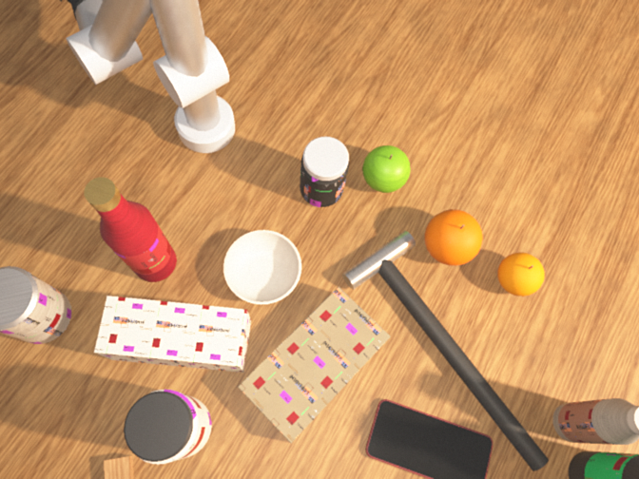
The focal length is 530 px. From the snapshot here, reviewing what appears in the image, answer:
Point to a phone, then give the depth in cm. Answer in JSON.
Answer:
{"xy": [427, 444], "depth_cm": 67.1}

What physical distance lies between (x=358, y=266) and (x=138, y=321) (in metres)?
0.290

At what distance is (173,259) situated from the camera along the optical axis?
72.1cm

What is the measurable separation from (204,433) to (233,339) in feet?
0.366

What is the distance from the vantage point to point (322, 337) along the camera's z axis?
678 millimetres

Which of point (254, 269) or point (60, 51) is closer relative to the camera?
point (254, 269)

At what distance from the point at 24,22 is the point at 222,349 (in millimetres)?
642

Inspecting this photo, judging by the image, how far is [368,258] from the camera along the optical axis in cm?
73.3

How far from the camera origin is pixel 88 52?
26.45 inches

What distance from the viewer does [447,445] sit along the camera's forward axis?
0.672 m

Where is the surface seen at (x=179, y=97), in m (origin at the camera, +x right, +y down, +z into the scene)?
(-0.173, -0.176, 0.660)

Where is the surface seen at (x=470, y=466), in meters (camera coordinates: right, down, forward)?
(0.188, 0.283, 0.665)

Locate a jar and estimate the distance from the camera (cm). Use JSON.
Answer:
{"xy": [166, 427], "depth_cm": 54.1}

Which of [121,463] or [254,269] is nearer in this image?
[121,463]

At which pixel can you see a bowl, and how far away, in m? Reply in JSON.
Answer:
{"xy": [262, 267], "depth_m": 0.741}

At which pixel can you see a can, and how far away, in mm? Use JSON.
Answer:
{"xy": [20, 305], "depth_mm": 599}

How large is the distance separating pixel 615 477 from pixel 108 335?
591mm

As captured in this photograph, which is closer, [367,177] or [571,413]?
[571,413]

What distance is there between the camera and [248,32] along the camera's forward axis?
879mm

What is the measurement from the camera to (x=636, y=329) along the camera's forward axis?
2.448ft

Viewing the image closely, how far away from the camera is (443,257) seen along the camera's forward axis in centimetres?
71.6
